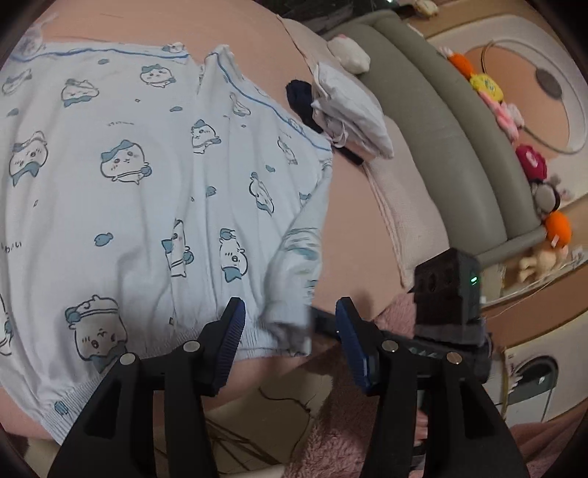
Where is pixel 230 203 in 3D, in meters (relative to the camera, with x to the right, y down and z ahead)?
(-0.047, -0.032, 0.173)

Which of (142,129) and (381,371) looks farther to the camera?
(142,129)

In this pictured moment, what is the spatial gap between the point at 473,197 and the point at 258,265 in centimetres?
87.2

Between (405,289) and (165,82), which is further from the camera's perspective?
(405,289)

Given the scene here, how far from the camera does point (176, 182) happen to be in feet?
0.460

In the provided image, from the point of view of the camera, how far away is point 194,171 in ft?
0.507

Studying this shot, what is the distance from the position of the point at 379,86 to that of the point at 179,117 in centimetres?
97.9

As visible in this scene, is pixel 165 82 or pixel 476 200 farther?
pixel 476 200

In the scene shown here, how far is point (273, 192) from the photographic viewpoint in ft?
0.731

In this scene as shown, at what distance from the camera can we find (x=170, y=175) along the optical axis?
0.138 metres

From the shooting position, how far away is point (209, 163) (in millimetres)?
166

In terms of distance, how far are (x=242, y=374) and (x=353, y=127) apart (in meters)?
0.390

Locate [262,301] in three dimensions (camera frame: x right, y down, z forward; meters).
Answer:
(-0.021, 0.043, 0.166)

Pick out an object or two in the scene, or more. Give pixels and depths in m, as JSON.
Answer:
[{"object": "waistband", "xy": [256, 341], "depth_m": 0.154}, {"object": "grey-green padded rail", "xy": [441, 129], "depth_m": 0.664}, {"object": "dark garment", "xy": [300, 97], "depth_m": 0.342}, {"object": "pink bed", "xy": [353, 206], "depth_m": 0.360}, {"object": "beige blanket", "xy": [404, 206], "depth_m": 0.478}]

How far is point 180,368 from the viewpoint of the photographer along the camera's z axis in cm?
5.8

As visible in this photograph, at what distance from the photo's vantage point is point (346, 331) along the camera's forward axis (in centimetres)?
9.2

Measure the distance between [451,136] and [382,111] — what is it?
1.004ft

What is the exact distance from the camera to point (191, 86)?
0.176 m
